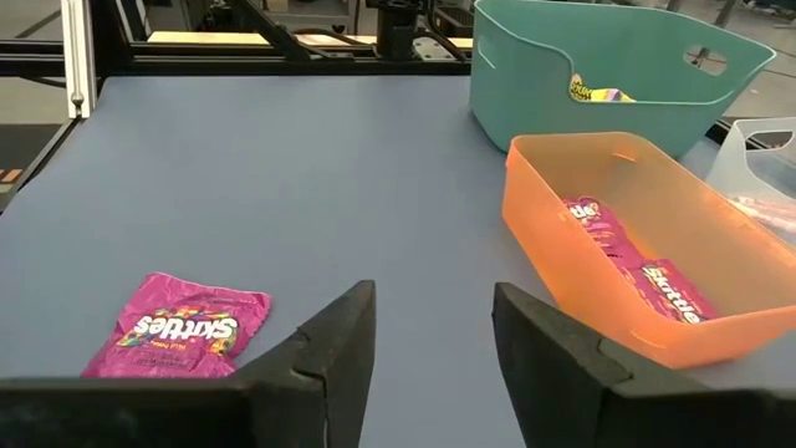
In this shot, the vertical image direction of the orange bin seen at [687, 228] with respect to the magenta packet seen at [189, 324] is up.
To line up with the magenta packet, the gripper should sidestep left.
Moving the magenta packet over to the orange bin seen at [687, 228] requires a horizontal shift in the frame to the right.
